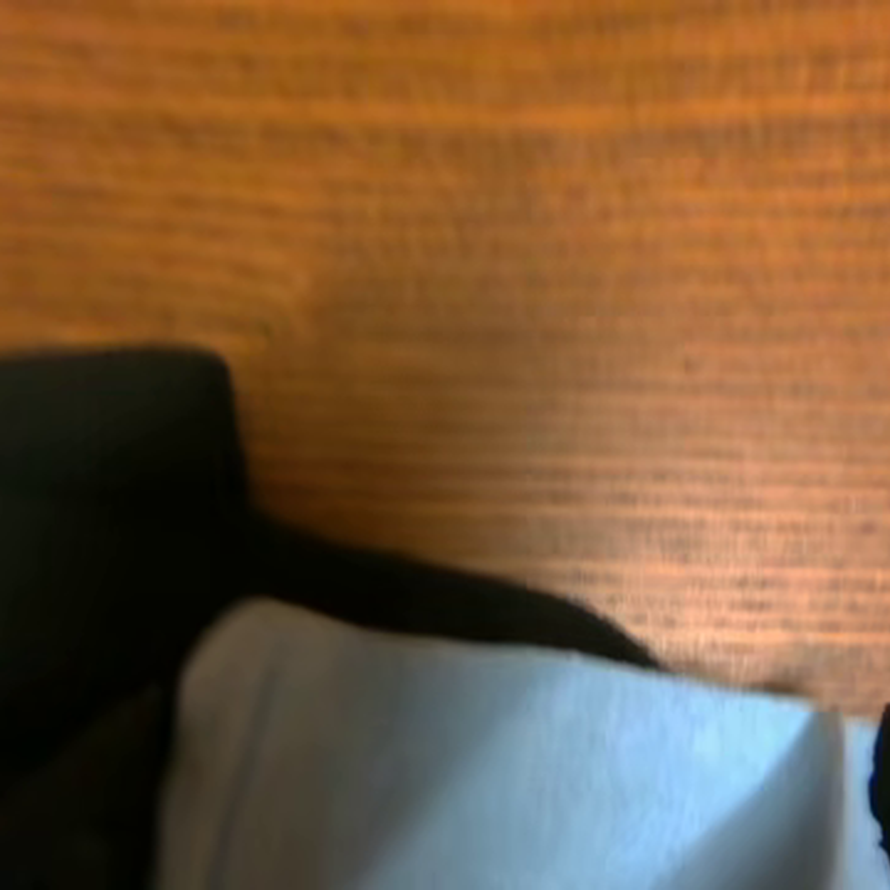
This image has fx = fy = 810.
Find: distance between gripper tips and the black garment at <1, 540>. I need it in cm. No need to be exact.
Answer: 7 centimetres
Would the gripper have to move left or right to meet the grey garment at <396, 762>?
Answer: left
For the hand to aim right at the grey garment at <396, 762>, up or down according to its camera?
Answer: down
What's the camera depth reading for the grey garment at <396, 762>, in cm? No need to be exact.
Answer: 11 centimetres
